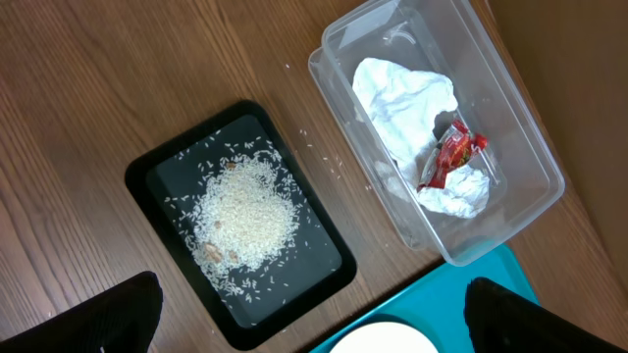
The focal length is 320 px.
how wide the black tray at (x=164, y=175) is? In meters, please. 0.200 meters
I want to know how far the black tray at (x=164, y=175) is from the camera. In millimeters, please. 410 millimeters
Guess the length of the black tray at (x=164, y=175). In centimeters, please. 28.7 centimeters
